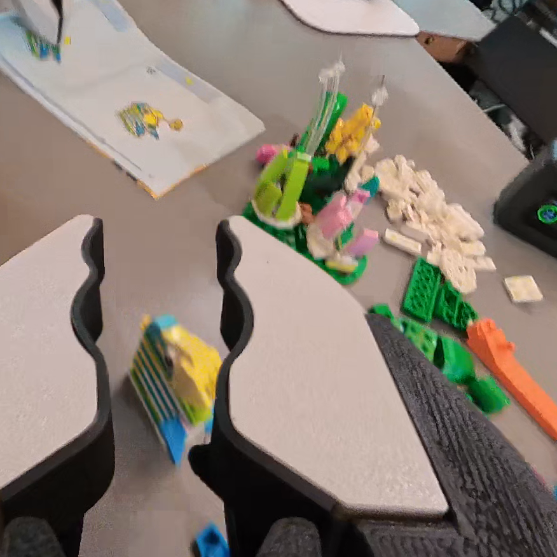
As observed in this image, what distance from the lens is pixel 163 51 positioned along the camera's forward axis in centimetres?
38.9

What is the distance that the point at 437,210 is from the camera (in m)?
0.38

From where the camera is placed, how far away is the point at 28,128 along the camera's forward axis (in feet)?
0.91

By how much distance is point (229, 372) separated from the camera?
0.270ft

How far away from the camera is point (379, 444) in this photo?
76 millimetres

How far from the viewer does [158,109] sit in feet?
1.12

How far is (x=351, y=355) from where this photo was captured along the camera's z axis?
90 mm

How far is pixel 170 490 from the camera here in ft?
0.65
